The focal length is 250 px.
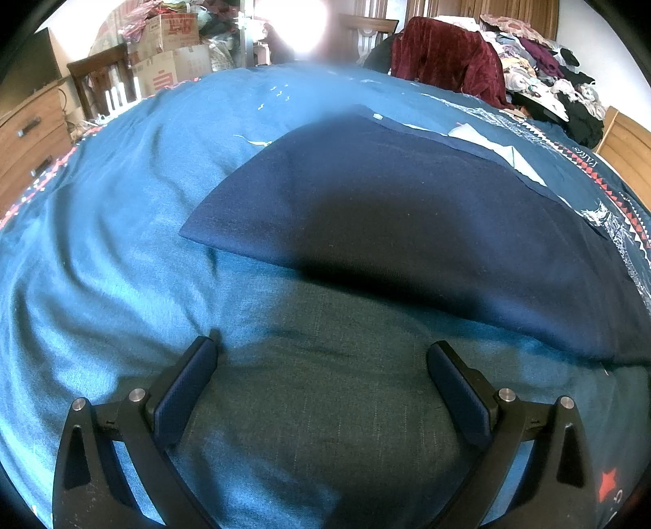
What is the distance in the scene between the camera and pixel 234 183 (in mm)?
143

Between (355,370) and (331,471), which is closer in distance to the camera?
(331,471)

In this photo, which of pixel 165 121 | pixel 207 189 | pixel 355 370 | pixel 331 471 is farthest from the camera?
pixel 165 121

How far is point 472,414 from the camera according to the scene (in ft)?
0.204

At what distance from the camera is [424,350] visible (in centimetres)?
9.8

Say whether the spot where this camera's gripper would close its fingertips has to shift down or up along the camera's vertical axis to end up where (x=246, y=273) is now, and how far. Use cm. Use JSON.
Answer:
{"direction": "up", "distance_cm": 3.4}

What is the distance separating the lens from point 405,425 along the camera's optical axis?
0.075m

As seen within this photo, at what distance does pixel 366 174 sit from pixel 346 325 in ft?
0.358

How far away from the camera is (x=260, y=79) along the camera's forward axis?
1.314ft

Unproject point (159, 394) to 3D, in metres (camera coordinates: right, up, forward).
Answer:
(-0.053, -0.040, 0.061)

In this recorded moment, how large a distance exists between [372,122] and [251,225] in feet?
0.697

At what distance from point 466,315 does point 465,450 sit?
0.206 ft

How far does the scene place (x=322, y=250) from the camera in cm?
11.5

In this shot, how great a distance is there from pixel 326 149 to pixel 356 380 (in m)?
0.164

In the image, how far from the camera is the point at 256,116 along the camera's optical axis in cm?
26.8

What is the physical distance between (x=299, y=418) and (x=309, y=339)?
32 millimetres

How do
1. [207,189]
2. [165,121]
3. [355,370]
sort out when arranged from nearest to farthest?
[355,370], [207,189], [165,121]

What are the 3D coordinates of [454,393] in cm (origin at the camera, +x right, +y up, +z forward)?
(4.8, -4.4, 7.5)

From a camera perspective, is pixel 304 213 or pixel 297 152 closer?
pixel 304 213

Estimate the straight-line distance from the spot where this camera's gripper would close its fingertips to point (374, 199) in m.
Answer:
0.085

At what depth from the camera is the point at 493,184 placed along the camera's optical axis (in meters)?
0.188

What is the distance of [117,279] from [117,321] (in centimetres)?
2.7

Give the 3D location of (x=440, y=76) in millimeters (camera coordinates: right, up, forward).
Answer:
(629, 1053, 928)

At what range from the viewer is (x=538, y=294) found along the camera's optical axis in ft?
0.348

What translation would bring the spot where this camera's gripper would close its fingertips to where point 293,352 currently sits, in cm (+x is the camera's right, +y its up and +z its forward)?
(-1.2, 0.4, -3.7)

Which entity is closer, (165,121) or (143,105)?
(165,121)

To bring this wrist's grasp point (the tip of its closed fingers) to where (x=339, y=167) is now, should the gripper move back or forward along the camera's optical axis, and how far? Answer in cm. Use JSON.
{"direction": "forward", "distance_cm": 3.3}
